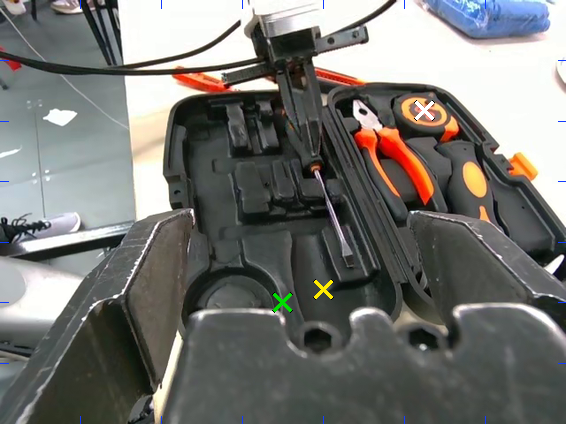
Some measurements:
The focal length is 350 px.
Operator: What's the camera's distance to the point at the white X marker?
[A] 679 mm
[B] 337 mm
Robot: [B]
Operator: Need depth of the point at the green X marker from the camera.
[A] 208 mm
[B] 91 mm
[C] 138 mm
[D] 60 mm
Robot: [A]
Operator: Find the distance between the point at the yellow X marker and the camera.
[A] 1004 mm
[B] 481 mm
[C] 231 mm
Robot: [C]
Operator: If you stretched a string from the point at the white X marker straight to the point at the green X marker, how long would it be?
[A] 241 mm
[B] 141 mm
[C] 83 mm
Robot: [A]
